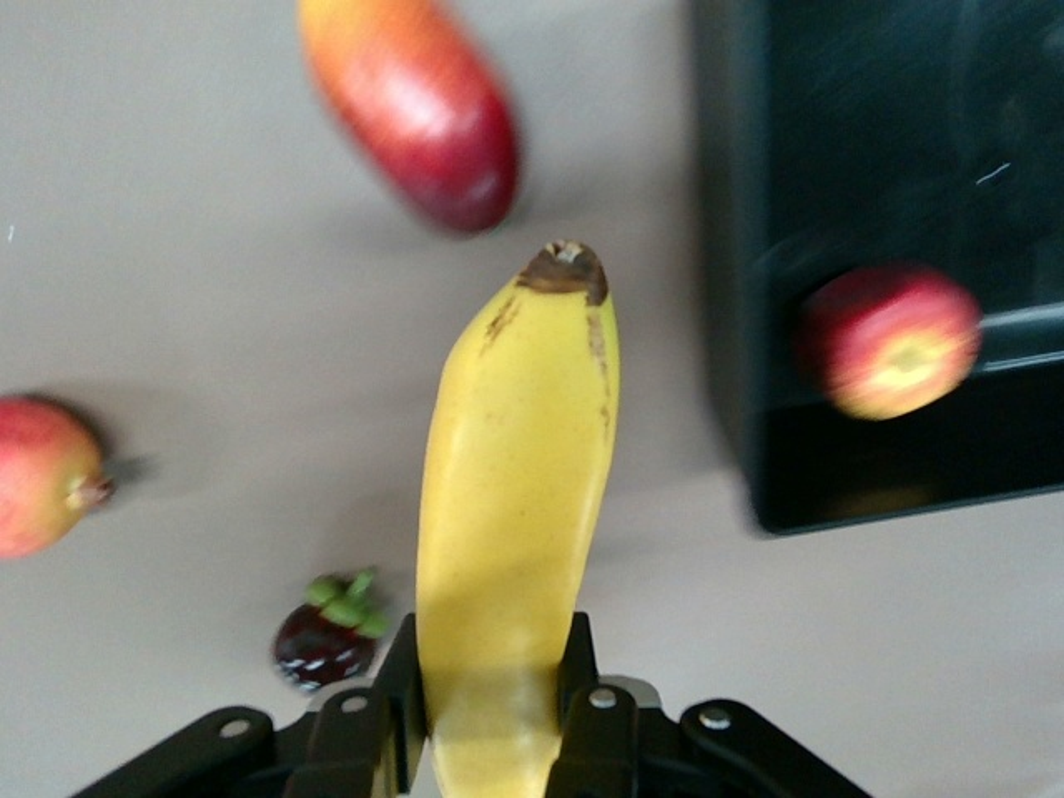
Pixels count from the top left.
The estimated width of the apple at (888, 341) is 7 cm.
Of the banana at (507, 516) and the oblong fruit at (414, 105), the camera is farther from the oblong fruit.
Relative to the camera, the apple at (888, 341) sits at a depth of 29 cm.
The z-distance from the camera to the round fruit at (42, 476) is 31 cm.
